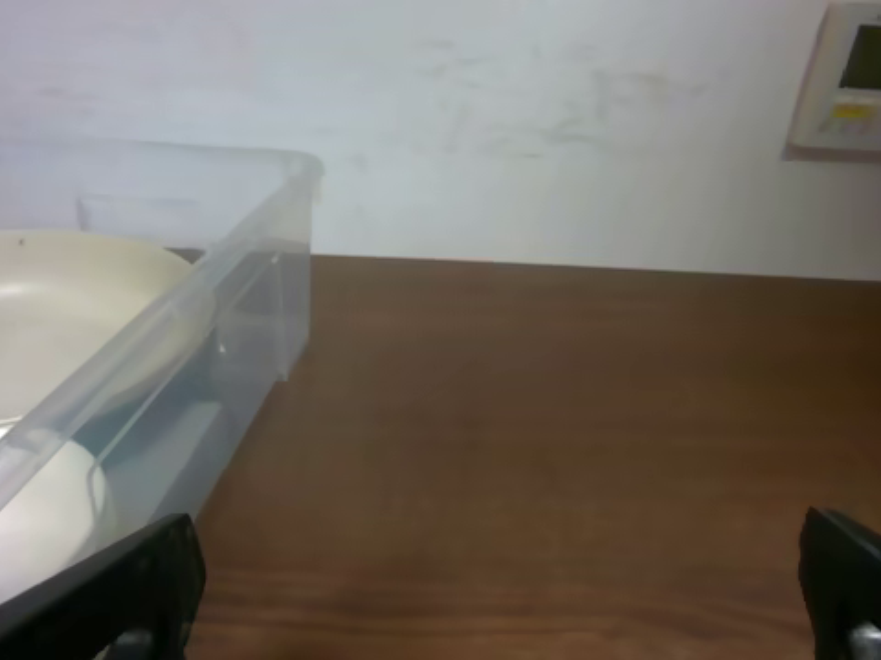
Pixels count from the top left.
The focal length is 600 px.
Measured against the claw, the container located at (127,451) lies left.
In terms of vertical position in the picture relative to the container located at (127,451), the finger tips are further down.
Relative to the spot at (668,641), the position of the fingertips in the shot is higher.
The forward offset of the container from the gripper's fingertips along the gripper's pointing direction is 0.115 metres.
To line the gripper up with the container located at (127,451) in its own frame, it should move 0.140 metres to the left and 0.068 metres down.
